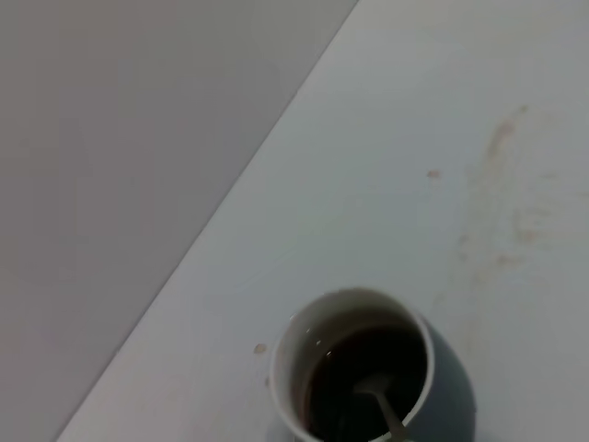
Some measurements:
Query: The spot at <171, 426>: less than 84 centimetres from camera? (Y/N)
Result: Y.
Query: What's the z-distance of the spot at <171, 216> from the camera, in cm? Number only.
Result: 46
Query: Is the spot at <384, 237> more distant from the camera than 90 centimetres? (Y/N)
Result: N.
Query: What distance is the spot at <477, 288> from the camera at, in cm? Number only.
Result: 35
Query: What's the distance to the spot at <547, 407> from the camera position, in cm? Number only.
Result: 30
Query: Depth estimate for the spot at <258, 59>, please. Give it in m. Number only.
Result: 0.50
